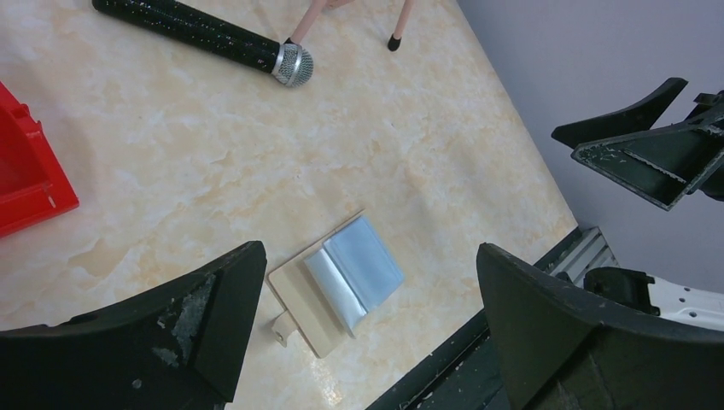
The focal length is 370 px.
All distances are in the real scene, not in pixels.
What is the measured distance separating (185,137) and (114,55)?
4.23 inches

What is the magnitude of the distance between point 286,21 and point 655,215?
772mm

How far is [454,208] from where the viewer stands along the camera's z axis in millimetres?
577

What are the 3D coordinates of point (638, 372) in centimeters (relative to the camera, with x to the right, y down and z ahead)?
(4.4, 2.7, 5.9)

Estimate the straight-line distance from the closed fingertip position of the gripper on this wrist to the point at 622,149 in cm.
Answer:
25.1

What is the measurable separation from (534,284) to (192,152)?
37.3 cm

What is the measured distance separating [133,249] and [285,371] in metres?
0.181

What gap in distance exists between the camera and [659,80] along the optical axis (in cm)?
65.3

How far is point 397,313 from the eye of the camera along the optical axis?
45.3 cm

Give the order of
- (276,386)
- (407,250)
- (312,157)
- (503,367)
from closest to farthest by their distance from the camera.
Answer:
(503,367)
(276,386)
(312,157)
(407,250)

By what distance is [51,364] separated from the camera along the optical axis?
5.2 cm

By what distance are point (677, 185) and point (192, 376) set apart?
1.120ft

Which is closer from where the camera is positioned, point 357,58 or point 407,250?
point 407,250

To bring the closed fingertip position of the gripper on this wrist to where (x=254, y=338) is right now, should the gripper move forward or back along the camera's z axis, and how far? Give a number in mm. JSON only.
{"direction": "forward", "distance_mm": 205}

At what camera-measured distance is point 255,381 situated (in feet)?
1.120

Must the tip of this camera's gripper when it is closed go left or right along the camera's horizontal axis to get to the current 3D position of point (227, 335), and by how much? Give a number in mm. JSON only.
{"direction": "left", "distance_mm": 43}

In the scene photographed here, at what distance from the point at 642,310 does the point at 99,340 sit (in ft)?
1.897

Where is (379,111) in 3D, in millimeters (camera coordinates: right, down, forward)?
(17, -142, 560)

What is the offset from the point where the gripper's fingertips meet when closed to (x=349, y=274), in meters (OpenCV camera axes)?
(-0.021, 0.061, 0.276)

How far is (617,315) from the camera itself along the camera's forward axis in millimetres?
76

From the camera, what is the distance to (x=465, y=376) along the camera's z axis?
47.3 centimetres

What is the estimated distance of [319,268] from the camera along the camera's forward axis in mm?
396

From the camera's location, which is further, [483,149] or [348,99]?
[483,149]

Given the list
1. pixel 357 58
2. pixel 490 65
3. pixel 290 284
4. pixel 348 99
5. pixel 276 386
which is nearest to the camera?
pixel 276 386

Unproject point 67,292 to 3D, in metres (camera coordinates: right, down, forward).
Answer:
(-0.240, 0.070, 0.290)

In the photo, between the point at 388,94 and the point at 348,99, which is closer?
the point at 348,99

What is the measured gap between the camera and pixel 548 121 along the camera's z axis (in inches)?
31.99
